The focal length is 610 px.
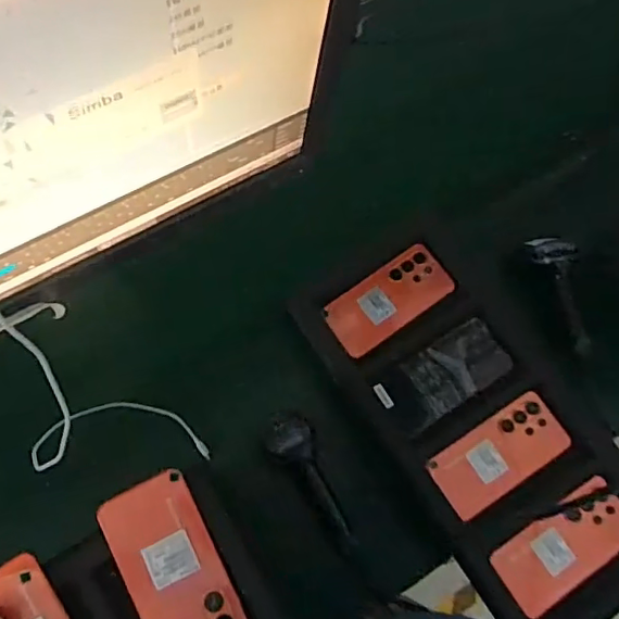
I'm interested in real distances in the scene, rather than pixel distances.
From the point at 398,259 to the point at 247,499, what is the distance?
14.43 inches

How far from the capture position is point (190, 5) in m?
0.24

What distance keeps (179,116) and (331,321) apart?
1.599ft

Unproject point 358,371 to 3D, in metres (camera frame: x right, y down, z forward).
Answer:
(0.060, 0.076, 0.761)

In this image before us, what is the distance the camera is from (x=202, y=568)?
52.3 cm

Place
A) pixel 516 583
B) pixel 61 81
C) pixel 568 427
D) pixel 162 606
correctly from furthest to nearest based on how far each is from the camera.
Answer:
pixel 568 427
pixel 516 583
pixel 162 606
pixel 61 81

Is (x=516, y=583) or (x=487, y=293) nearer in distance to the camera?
(x=516, y=583)

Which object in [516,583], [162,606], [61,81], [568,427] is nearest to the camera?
[61,81]

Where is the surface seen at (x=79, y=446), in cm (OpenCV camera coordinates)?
(-29.2, 17.4, 76.4)

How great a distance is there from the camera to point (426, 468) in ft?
2.34

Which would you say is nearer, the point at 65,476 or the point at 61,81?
the point at 61,81

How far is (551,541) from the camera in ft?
2.30

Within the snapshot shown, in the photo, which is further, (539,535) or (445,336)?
(445,336)

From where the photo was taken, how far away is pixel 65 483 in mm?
754

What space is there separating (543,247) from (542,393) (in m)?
0.21

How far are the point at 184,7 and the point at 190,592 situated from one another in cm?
45.7

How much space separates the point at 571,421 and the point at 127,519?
522mm

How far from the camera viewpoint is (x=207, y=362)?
2.702 feet

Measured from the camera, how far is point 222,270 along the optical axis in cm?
81.2

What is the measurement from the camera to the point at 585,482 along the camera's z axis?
71.8 centimetres

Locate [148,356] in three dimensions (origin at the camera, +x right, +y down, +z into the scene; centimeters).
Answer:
(-22.0, 6.4, 82.1)

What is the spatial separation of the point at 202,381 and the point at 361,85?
0.44 metres

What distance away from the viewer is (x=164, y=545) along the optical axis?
20.54 inches
